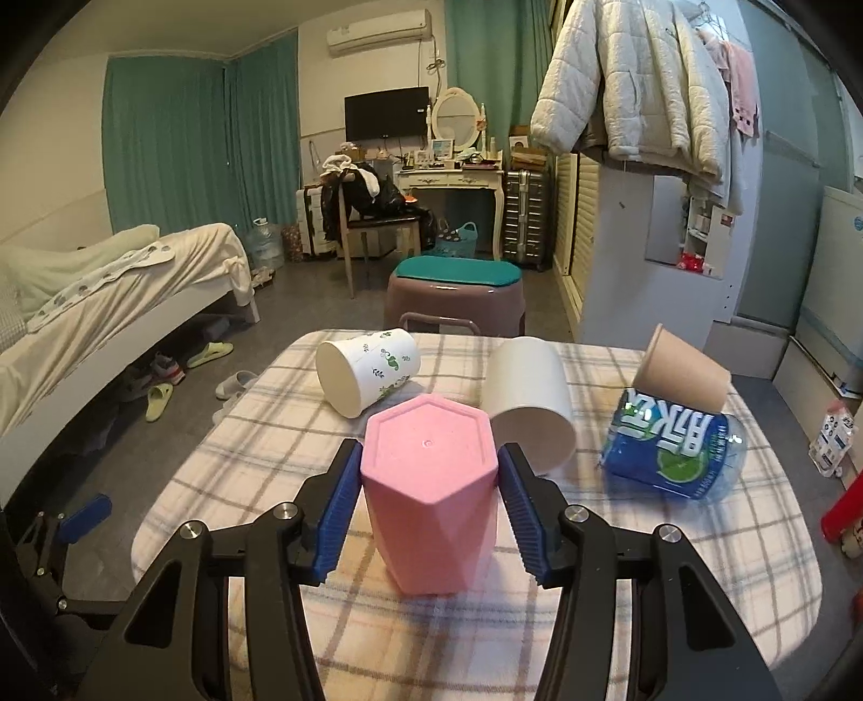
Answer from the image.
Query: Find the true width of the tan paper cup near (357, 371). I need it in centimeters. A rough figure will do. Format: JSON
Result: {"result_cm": 6}
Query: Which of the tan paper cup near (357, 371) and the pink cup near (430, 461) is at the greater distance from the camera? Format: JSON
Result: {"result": "tan paper cup"}
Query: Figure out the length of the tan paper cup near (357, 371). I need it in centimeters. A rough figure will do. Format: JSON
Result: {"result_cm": 10}
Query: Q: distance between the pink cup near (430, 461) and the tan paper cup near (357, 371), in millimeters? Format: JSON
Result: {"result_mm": 162}
